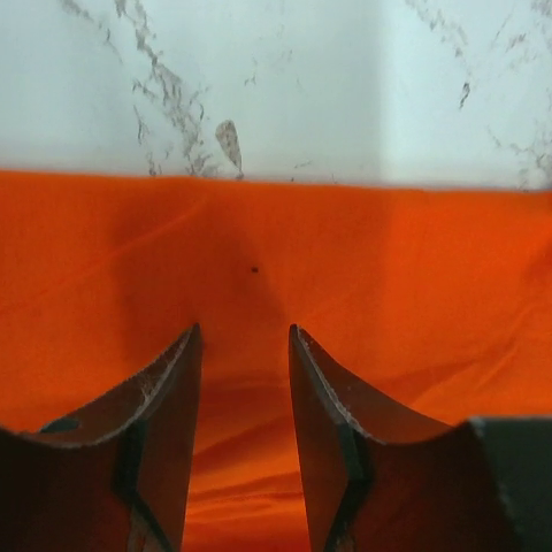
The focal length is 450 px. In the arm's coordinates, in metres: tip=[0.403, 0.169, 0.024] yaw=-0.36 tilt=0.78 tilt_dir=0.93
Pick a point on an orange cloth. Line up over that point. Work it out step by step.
Orange cloth: at (35, 288)
Where the gripper would land: (237, 334)
Offset right in the image ≈ -0.064 m
Offset up in the image ≈ 0.019 m
Image right, in the arm's axes = (cos(yaw), sin(yaw)) = (cos(-0.36), sin(-0.36)) = (0.936, -0.352)
Image up, in the arm's axes = (-sin(yaw), cos(yaw)) = (0.352, 0.936)
Move = offset right × image right + offset up × image up = -0.064 × (0.936, -0.352) + 0.019 × (0.352, 0.936) = (-0.053, 0.040) m
New position = tip + move = (0.403, 0.169) + (-0.053, 0.040) = (0.350, 0.209) m
Length of the move = √((-0.053)² + 0.040²) = 0.066 m
Already lined up (within 0.02 m)? 0.066 ≥ 0.02, so no
